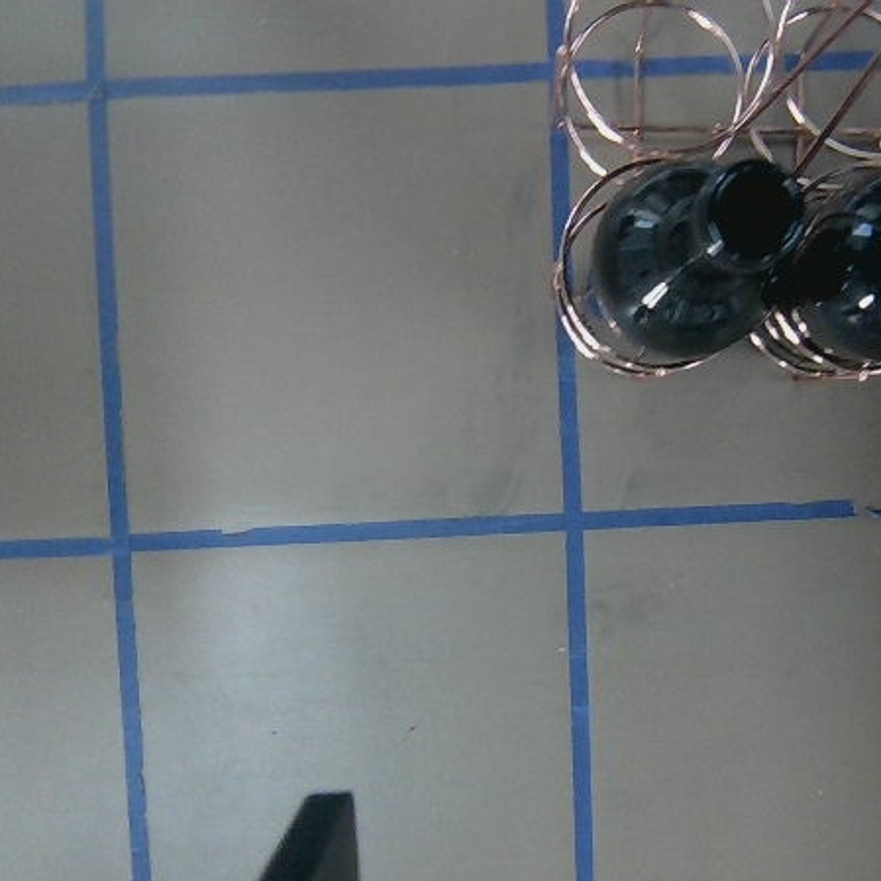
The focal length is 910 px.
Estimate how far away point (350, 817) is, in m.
0.14
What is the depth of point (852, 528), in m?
0.50
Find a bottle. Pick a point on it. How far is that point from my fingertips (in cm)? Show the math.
Where the fingertips would meet: at (628, 806), depth ≈ 16.0 cm
Bottle: at (697, 236), depth ≈ 24.2 cm
Ahead = object depth - fingertip depth = 24.2 - 16.0 = 8.2 cm
Right of the fingertips ≈ 2.4 cm
Down from the fingertips ≈ -12.1 cm
Distance = √(ahead² + right² + down²) = √(8.2² + 2.4² + (-12.1)²) = 14.8 cm
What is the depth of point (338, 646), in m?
0.49
